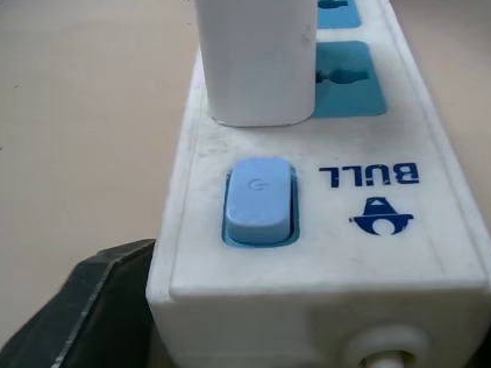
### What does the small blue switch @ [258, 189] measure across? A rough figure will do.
11 millimetres.

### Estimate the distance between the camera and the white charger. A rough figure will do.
75 millimetres.

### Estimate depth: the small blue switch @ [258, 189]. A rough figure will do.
79 millimetres.

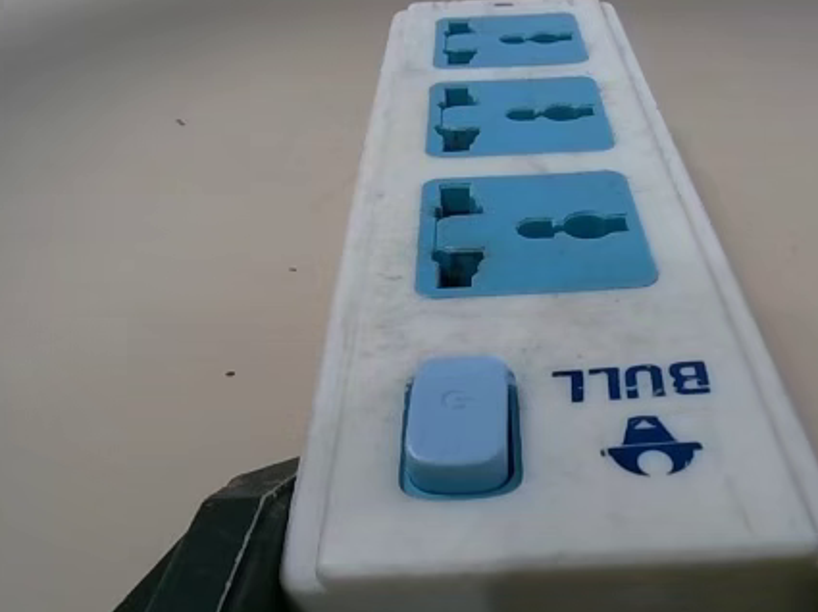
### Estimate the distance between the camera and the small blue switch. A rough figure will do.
77 millimetres.

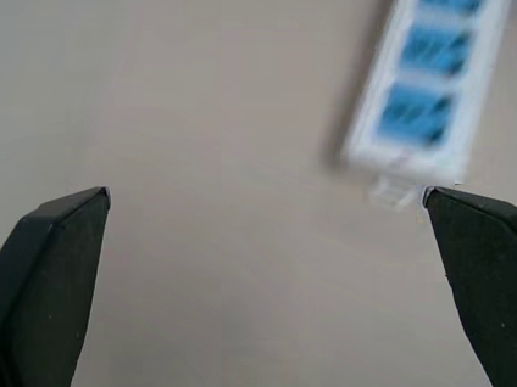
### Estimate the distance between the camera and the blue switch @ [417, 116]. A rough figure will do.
245 millimetres.

